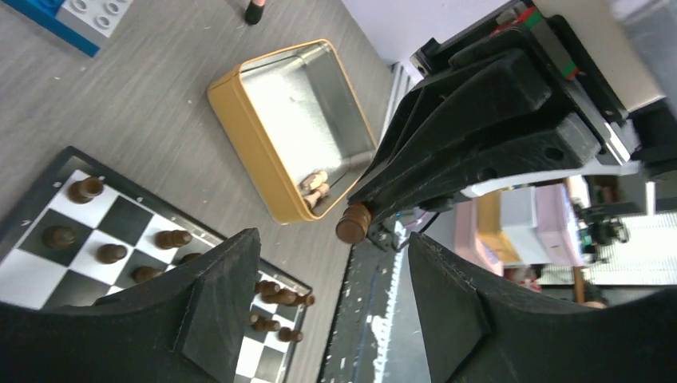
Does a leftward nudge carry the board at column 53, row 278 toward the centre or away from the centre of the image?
Away from the centre
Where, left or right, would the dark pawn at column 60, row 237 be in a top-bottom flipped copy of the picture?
Left
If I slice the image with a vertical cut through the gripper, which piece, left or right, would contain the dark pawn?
Left
